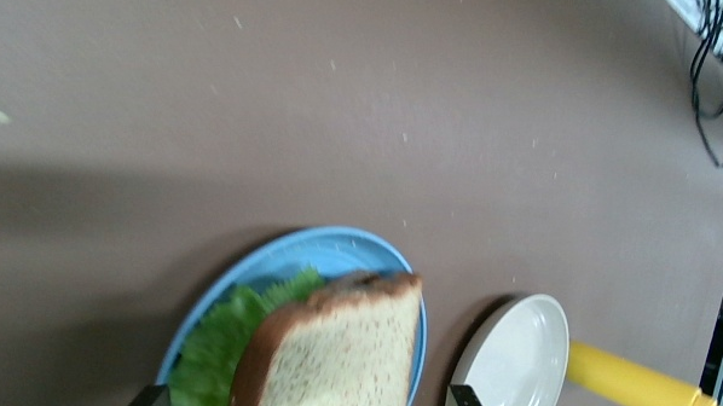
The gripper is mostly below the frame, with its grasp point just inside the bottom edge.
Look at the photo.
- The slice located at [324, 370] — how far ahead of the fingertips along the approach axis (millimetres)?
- For the fingertips to be even with the slice located at [324, 370], the arm must advance 57mm.
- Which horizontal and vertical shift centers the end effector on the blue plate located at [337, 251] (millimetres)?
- Before approaching the blue plate, the arm must first move 9mm to the right and 27mm up.
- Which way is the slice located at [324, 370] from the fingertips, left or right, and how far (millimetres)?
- Centering the tool tip on the slice located at [324, 370] calls for a sideways translation of 3mm to the right.
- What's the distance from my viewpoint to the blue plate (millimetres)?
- Seen from the camera, the blue plate lies at a depth of 307mm.
